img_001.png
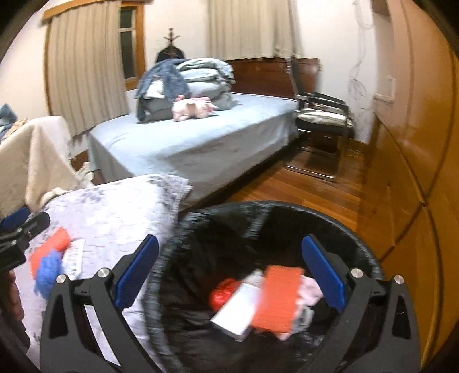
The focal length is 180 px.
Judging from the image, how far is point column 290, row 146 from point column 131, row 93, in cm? 238.8
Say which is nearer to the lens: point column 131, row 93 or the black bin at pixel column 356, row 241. black bin at pixel column 356, row 241
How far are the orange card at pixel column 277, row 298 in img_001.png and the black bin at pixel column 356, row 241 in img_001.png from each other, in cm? 16.0
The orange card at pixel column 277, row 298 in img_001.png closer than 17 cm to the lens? No
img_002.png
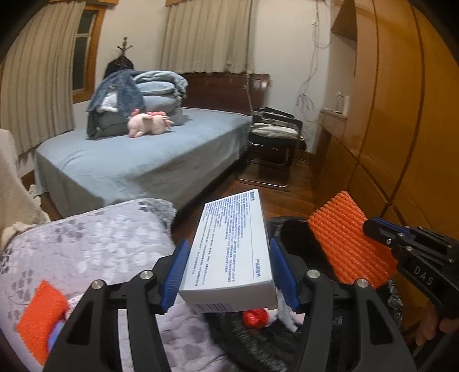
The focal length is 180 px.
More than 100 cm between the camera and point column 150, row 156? No
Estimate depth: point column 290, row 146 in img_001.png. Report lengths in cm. 176.1
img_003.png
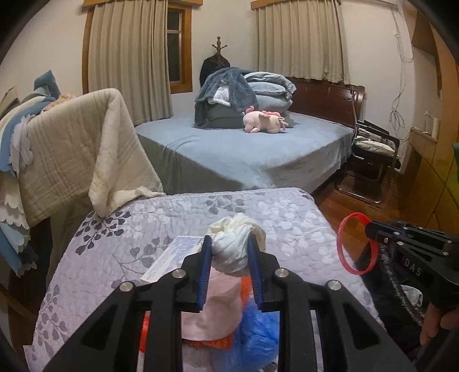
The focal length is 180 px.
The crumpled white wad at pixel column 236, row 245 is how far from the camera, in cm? 11.6
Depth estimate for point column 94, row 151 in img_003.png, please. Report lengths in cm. 35.6
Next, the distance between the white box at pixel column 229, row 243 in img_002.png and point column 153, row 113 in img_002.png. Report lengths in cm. 117.2
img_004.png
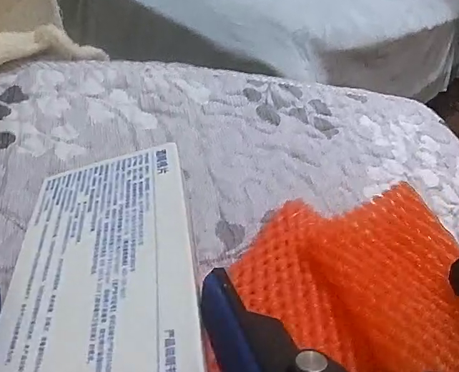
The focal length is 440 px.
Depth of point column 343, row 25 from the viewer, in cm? 74.7
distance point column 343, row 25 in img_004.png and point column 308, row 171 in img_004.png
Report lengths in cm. 53.2
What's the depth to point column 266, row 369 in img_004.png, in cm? 8.3
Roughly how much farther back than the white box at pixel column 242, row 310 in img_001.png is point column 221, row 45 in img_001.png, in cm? 180.1
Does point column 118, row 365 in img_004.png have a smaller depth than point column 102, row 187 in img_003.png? Yes
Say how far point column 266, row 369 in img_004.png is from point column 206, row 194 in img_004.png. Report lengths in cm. 19.5
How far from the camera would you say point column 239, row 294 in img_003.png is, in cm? 15.5
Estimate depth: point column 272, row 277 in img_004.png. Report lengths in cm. 21.1
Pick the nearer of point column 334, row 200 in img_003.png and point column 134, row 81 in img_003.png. point column 334, row 200 in img_003.png
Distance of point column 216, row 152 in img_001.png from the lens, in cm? 89.2
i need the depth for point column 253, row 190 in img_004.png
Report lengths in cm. 28.9
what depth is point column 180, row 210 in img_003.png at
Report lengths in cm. 37.0
